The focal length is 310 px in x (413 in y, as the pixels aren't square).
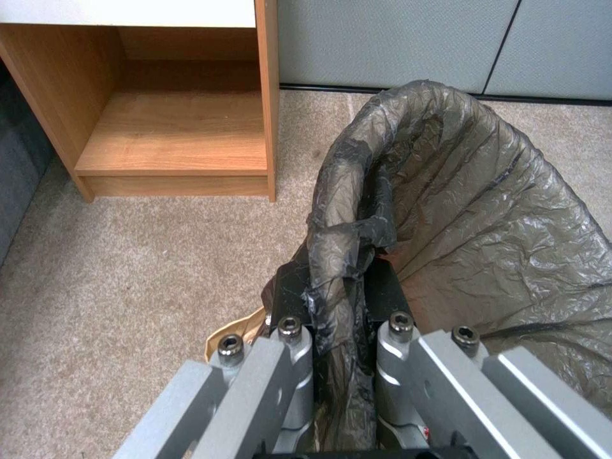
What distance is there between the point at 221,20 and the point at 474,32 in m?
0.64

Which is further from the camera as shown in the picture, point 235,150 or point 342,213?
point 235,150

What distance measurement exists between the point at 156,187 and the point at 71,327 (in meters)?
0.24

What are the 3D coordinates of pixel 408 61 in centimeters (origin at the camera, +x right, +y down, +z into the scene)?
(26.9, -33.1, 80.0)

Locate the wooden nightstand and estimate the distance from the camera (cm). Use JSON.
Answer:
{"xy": [172, 128], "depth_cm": 65.7}

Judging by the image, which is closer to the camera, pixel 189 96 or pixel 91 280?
pixel 91 280

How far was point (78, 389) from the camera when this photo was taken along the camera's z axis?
46.9 centimetres

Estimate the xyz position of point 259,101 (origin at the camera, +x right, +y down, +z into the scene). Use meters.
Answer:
(-0.104, -0.224, 0.710)

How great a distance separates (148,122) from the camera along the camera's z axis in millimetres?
663

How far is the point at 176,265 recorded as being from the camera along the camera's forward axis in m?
0.58

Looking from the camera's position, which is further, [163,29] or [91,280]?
[163,29]

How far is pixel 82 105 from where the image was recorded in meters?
0.61

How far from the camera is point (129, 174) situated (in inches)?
23.78

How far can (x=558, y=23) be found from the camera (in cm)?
73.6

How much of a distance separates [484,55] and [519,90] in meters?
0.15

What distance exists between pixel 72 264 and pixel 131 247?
104 millimetres

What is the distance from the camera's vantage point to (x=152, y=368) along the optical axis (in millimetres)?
487

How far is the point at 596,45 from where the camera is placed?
2.504 feet
